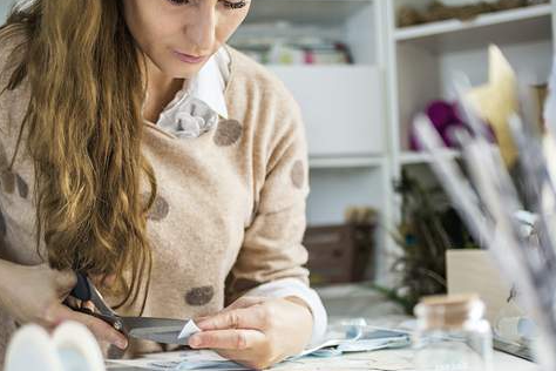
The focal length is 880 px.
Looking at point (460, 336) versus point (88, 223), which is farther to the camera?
point (88, 223)

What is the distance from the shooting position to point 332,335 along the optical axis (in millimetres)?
1254

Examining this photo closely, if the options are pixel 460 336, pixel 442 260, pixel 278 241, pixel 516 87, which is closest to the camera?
pixel 516 87

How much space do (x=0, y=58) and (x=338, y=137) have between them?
1.46 m

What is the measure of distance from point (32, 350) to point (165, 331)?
0.32 meters

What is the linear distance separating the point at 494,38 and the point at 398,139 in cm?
40

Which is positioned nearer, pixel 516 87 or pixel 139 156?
pixel 516 87

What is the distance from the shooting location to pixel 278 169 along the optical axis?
51.4 inches

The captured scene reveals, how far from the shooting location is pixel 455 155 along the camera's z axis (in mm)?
2218

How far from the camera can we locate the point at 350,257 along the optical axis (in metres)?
2.56

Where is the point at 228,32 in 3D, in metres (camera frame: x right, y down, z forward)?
(-0.06, -0.20, 1.14)

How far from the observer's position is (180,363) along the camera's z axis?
1.06m

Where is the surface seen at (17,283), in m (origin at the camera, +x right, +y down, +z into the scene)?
(-0.32, 0.12, 1.06)

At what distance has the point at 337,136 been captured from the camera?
8.33ft

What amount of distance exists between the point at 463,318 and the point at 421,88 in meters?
2.13

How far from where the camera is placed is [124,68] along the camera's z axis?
1.16 metres

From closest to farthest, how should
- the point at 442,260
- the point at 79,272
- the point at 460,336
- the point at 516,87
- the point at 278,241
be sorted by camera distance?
1. the point at 516,87
2. the point at 460,336
3. the point at 79,272
4. the point at 278,241
5. the point at 442,260

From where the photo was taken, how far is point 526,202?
5.95ft

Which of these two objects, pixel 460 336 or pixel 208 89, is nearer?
pixel 460 336

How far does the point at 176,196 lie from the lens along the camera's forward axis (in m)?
1.22

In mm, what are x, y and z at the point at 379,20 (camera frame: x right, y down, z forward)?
(294, -479, 2594)

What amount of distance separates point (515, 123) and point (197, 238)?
75cm

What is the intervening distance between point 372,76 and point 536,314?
2080mm
